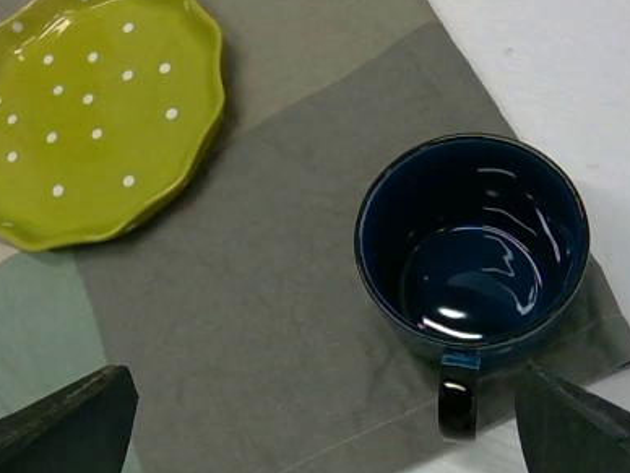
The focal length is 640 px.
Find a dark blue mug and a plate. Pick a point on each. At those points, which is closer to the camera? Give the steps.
Dark blue mug: at (473, 228), depth: about 32.4 cm
Plate: at (90, 98), depth: about 41.1 cm
Compare the depths: 32.4 < 41.1
Answer: dark blue mug
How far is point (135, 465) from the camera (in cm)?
33.5
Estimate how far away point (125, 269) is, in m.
0.372
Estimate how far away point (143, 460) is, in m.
0.335
